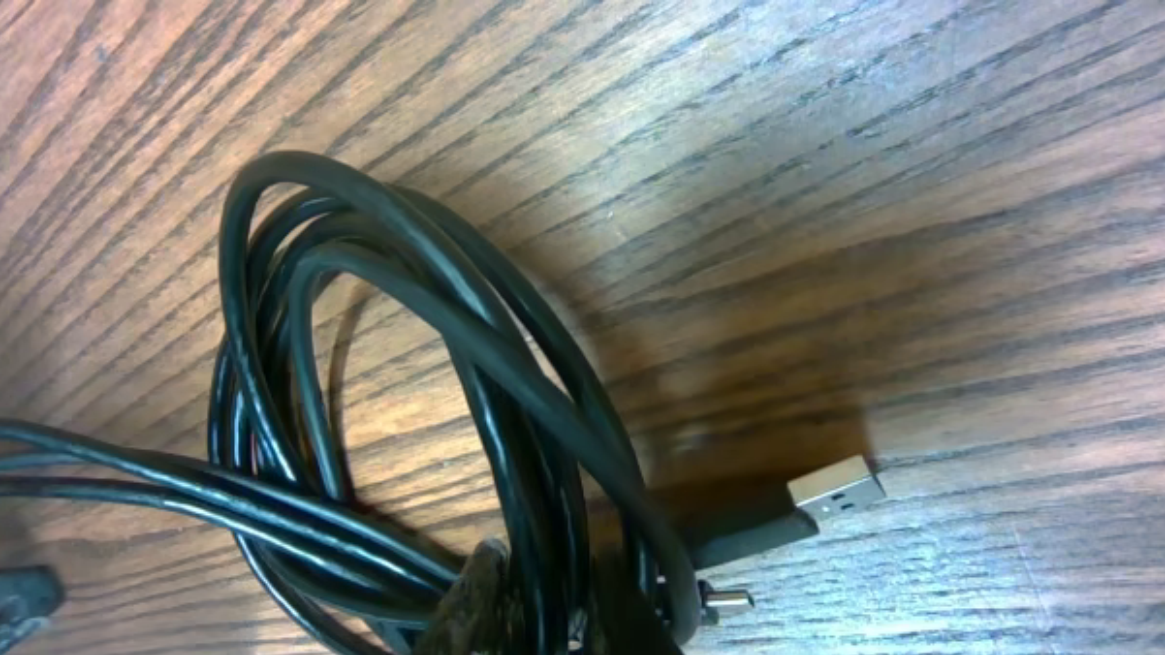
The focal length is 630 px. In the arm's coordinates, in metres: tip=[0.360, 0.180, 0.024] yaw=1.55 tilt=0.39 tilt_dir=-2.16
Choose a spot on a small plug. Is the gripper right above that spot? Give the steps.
Small plug: pixel (724, 595)
Spot straight below the gripper: (571, 560)
Error right in the image ≈ 0.021 m
Error up in the image ≈ -0.020 m
Image right, in the arm's axes = (cos(yaw), sin(yaw)) = (cos(1.55), sin(1.55)) = (0.021, 1.000)
Image up, in the arm's axes = (-sin(yaw), cos(yaw)) = (-1.000, 0.021)
Move = error right * image right + error up * image up = 0.021 * (0.021, 1.000) + (-0.020) * (-1.000, 0.021) = (0.020, 0.021) m
New position = tip + move = (0.360, 0.180) + (0.020, 0.021) = (0.380, 0.201) m
Distance to move = sqrt(0.020^2 + 0.021^2) = 0.029 m
Lined up (within 0.02 m)? 0.029 >= 0.02, so no
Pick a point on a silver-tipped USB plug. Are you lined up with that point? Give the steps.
Silver-tipped USB plug: pixel (832, 489)
Spot straight below the gripper: (571, 560)
Error right in the image ≈ 0.039 m
Error up in the image ≈ 0.008 m
Image right, in the arm's axes = (cos(yaw), sin(yaw)) = (cos(1.55), sin(1.55)) = (0.021, 1.000)
Image up, in the arm's axes = (-sin(yaw), cos(yaw)) = (-1.000, 0.021)
Move = error right * image right + error up * image up = 0.039 * (0.021, 1.000) + 0.008 * (-1.000, 0.021) = (-0.007, 0.039) m
New position = tip + move = (0.360, 0.180) + (-0.007, 0.039) = (0.353, 0.219) m
Distance to move = sqrt((-0.007)^2 + 0.039^2) = 0.040 m
Lined up (within 0.02 m)? 0.040 >= 0.02, so no
